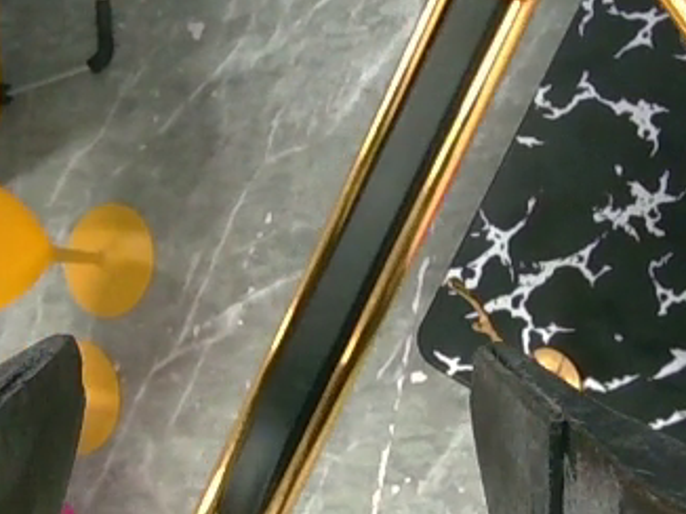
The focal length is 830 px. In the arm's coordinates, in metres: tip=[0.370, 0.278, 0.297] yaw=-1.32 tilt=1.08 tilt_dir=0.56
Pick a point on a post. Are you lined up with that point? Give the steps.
Post: pixel (356, 314)
Going straight down, the gripper lands at: (306, 349)
Gap right in the picture ~ 0.010 m
Gap up in the picture ~ 0.007 m
Picture right, in the arm's axes = (cos(yaw), sin(yaw)) = (cos(-1.32), sin(-1.32)) = (0.248, -0.969)
Picture up, in the arm's axes = (-sin(yaw), cos(yaw)) = (0.969, 0.248)
Move = gap right * picture right + gap up * picture up = 0.010 * (0.248, -0.969) + 0.007 * (0.969, 0.248) = (0.009, -0.008) m
Goal = tip + move = (0.370, 0.278) + (0.009, -0.008) = (0.379, 0.270) m
Length of the move = sqrt(0.009**2 + (-0.008)**2) = 0.012 m
Lined up (within 0.02 m)? 0.012 < 0.02, so yes
